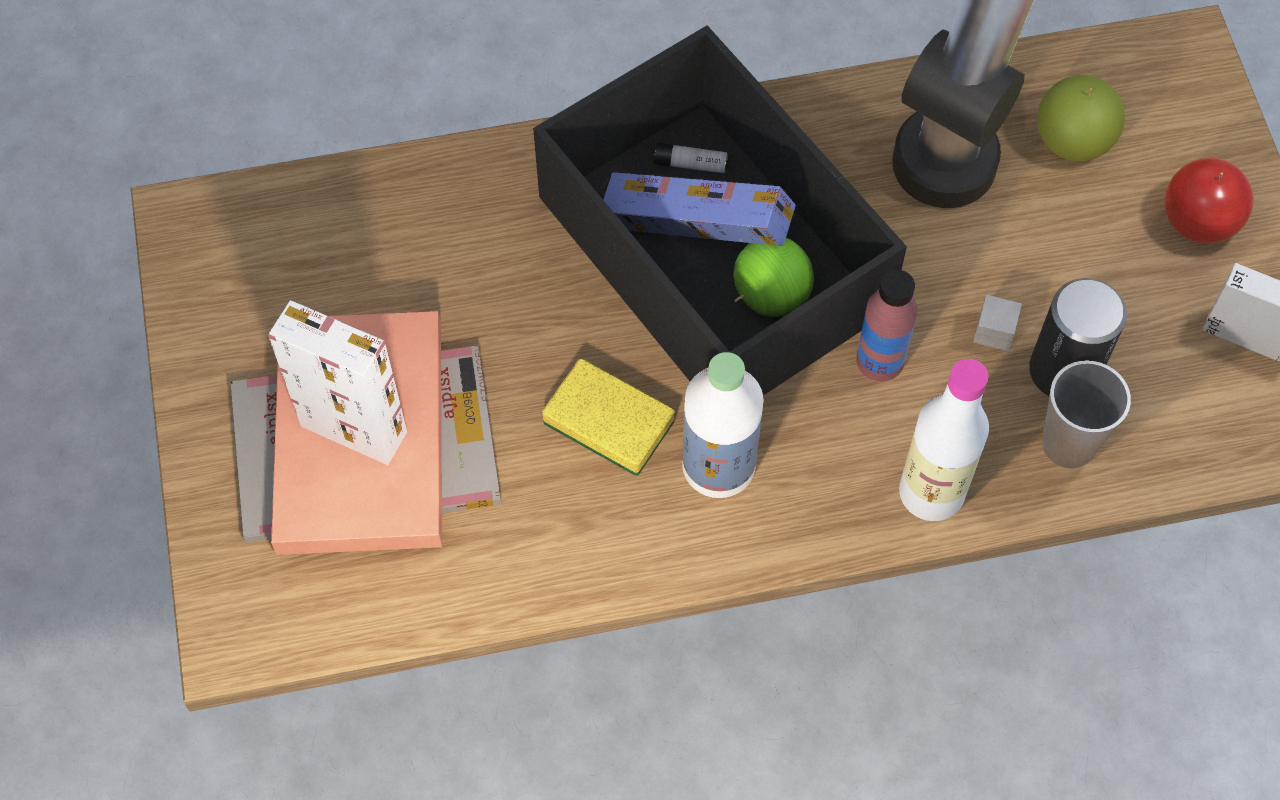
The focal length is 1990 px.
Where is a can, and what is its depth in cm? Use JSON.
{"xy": [1077, 329], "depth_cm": 173.7}
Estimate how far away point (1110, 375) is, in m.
1.749
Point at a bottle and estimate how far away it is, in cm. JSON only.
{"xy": [721, 427], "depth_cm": 167.5}
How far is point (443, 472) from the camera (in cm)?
179.7
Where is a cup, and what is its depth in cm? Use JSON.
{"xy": [1085, 406], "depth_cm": 180.2}
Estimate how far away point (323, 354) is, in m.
1.617
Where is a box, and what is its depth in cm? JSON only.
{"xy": [701, 208], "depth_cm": 182.8}
